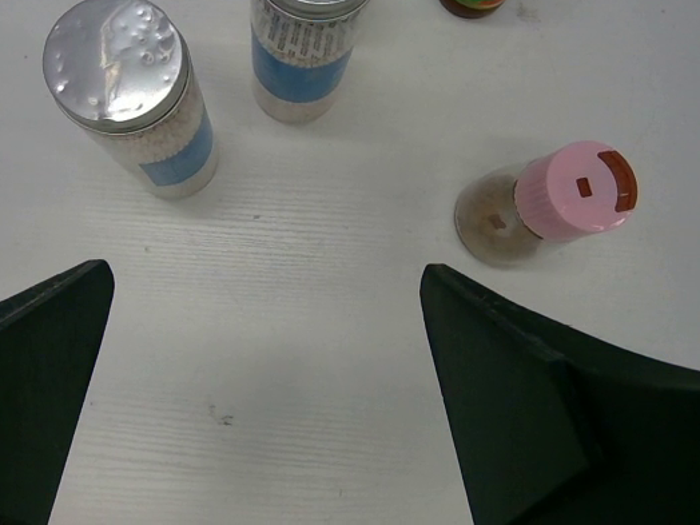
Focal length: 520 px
Is the silver-lidded jar seen at x=118, y=67 still farther away than 5 inches along the line the tool tip is pointing? Yes or no? -> no
The silver-lidded jar seen at x=118, y=67 sits on which side of the fingers, left or right? -> left
sideways offset the pink-capped bottle seen at x=577, y=191 vs gripper
(in inches) Use signs: + is right. -> 5.8
After going 6 inches forward, am I still short of the pink-capped bottle seen at x=577, y=191? Yes or no? -> no
